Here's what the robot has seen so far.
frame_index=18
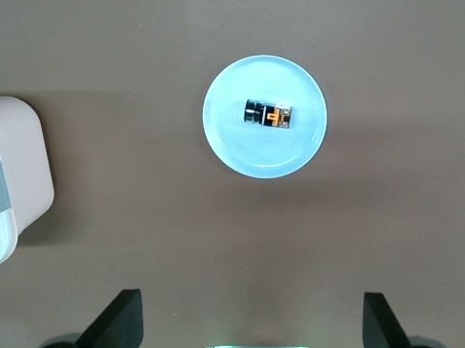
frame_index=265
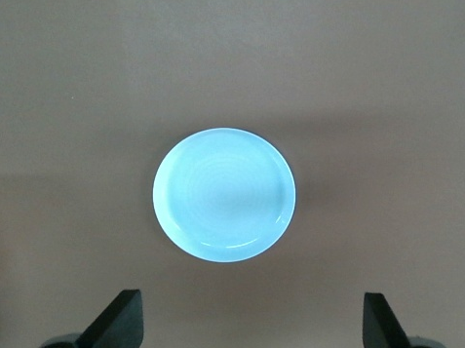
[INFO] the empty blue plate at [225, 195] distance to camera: 50.9 centimeters
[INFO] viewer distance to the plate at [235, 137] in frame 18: 58.8 centimeters
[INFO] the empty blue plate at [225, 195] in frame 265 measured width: 18.5 centimeters
